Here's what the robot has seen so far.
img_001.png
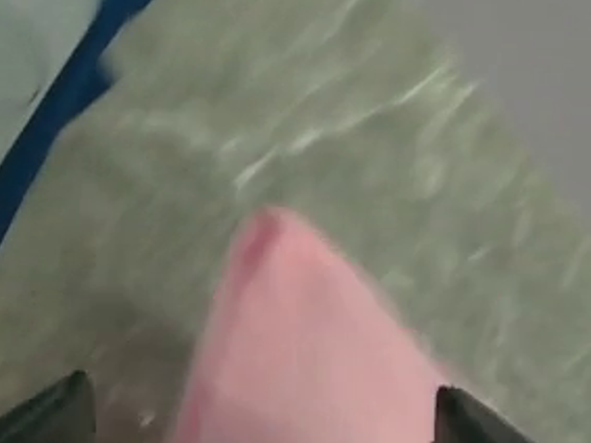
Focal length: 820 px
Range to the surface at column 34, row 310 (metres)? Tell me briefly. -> Somewhere near 0.304 metres.
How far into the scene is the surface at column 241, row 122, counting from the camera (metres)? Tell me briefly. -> Close to 0.383 metres.
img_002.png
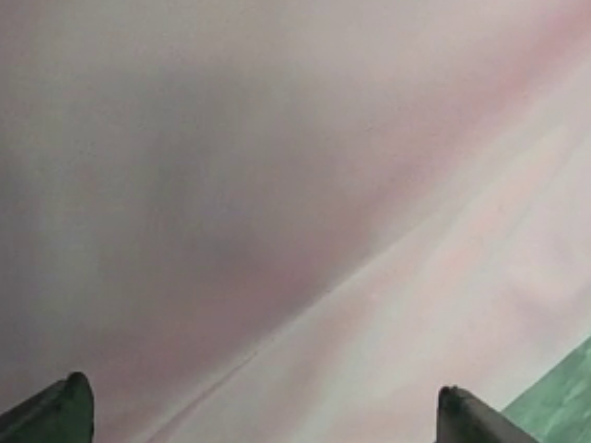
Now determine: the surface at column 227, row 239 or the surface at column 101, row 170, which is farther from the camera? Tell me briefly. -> Looks like the surface at column 227, row 239.
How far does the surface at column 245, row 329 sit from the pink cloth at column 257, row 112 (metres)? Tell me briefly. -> Straight line: 0.052 metres.
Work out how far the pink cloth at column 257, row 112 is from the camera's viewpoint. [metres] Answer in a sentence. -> It's 0.165 metres away.
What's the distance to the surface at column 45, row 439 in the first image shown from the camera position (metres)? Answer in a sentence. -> Its depth is about 0.118 metres.
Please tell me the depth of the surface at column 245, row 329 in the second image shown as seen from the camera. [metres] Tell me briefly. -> Roughly 0.188 metres.
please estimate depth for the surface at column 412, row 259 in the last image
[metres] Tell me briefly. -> 0.212 metres, roughly.
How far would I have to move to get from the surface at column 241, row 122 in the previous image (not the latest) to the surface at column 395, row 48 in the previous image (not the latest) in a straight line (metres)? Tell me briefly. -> Around 0.127 metres.
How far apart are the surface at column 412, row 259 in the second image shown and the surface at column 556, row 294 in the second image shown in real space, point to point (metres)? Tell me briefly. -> Straight line: 0.074 metres.
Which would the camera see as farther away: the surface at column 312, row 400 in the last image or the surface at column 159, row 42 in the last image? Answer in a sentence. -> The surface at column 312, row 400 in the last image lies farther out.
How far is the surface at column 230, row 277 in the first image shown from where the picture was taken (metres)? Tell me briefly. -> About 0.369 metres.
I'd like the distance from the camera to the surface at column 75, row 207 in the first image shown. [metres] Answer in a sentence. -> I'd estimate 0.320 metres.
